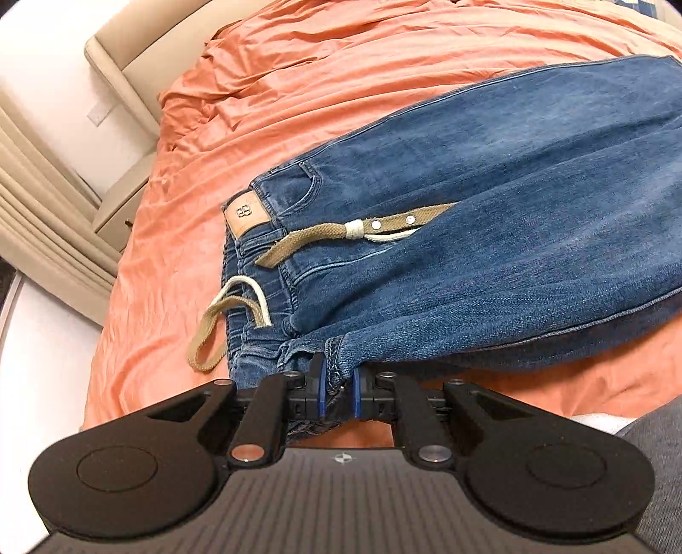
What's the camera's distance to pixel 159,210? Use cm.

~50.4 centimeters

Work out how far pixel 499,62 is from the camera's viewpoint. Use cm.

~37.3 centimeters

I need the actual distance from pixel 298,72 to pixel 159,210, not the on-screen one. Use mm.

~438 millimeters

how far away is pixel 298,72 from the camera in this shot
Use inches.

~24.2 inches

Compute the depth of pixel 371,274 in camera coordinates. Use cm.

~23.9 centimeters

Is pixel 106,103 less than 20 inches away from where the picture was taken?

no

